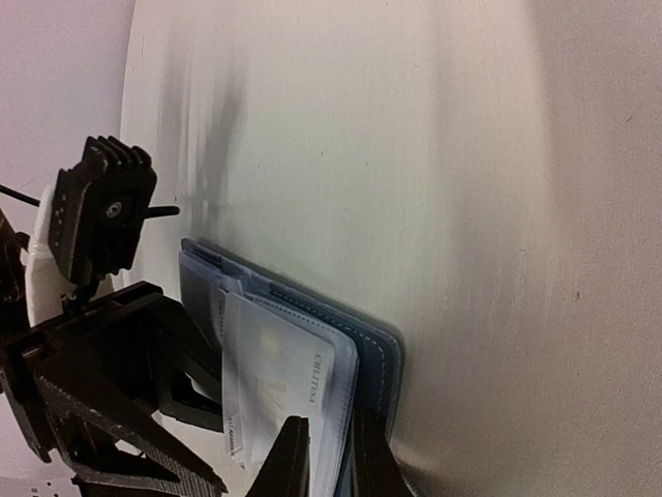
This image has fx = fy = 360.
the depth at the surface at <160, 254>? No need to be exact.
0.27 m

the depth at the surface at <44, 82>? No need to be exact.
0.40 m

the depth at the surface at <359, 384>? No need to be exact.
0.09 m

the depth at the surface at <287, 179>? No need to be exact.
0.12 m

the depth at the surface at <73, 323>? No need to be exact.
0.13 m

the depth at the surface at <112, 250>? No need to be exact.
0.13 m

